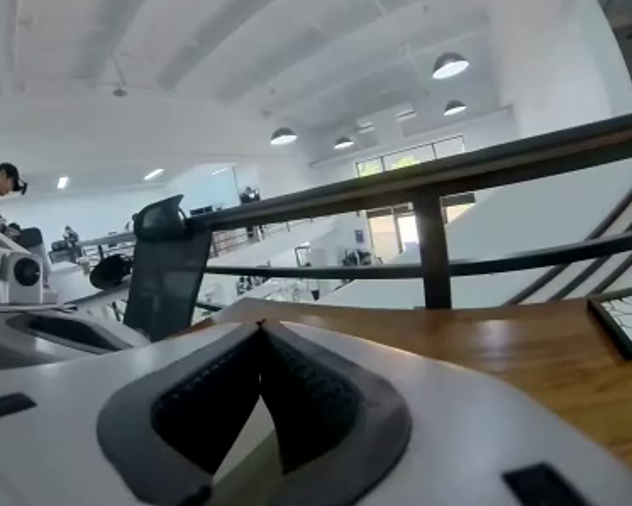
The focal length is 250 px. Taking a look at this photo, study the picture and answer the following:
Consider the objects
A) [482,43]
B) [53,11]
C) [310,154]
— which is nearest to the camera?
[53,11]

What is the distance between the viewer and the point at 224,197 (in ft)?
17.555

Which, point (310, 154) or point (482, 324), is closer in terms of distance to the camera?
point (482, 324)

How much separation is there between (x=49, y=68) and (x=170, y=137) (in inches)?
89.39

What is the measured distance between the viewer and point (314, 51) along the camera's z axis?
10.817ft

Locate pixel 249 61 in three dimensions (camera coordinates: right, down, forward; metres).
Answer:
(-0.975, -3.094, 3.325)

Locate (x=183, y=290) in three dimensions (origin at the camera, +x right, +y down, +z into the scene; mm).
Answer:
(-438, 141, 804)

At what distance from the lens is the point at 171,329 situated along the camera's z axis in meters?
0.779

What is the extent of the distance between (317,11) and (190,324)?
3.880 metres

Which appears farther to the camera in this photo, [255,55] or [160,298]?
[255,55]

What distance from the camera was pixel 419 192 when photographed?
537 millimetres

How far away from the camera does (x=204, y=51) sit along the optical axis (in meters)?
2.731

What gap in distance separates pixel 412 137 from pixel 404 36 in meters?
2.346

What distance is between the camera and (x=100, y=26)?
152.8 cm

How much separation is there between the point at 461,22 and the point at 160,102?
17.487 ft

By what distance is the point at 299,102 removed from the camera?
15.487ft

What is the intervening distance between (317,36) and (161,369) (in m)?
4.397

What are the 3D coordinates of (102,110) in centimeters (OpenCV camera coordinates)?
(-331.0, -213.1, 271.4)

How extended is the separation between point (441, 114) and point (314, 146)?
9.854 feet

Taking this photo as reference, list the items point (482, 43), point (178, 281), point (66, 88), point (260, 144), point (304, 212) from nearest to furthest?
point (304, 212), point (178, 281), point (66, 88), point (482, 43), point (260, 144)

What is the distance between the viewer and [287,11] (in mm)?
2425

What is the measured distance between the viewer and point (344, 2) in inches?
95.80

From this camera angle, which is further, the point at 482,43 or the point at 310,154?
the point at 310,154
